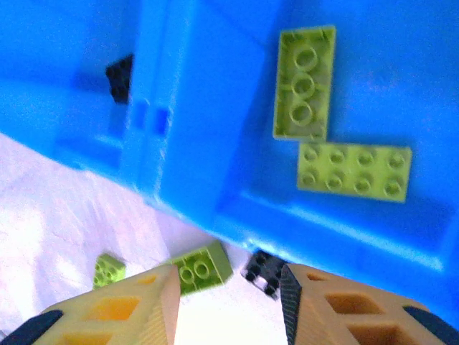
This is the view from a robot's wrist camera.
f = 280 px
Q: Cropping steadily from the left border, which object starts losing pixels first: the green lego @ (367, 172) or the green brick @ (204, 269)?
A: the green brick
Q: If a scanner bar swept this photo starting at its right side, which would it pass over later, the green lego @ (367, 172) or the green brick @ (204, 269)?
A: the green brick
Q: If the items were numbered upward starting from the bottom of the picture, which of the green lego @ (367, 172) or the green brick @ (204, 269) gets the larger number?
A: the green lego
